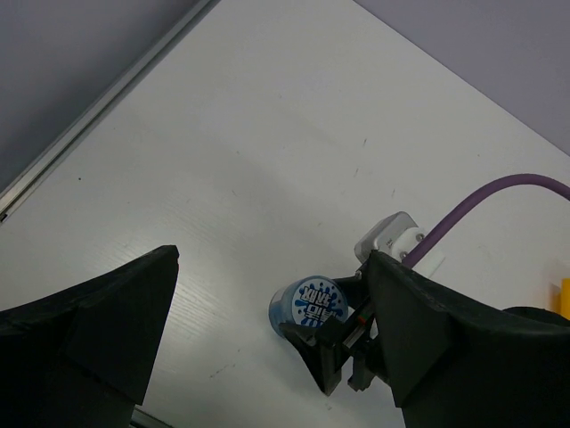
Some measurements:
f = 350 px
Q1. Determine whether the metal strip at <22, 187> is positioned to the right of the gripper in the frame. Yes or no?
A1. No

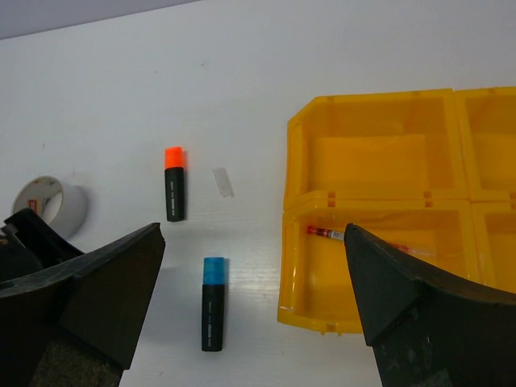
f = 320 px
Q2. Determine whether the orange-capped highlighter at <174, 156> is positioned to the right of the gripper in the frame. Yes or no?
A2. No

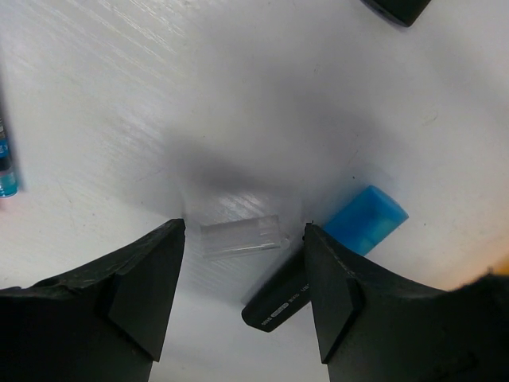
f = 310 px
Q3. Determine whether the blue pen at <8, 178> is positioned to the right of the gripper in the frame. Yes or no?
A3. No

